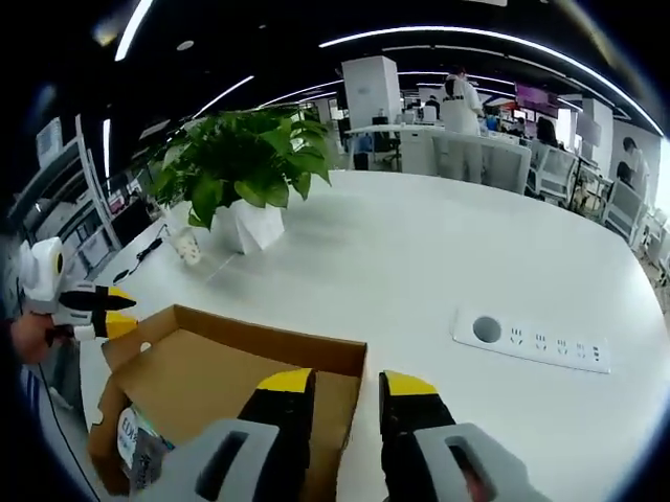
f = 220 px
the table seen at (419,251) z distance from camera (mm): 375
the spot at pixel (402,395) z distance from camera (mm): 81
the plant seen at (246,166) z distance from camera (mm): 324
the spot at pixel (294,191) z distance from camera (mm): 726
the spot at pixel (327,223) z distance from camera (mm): 500
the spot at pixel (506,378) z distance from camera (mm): 179
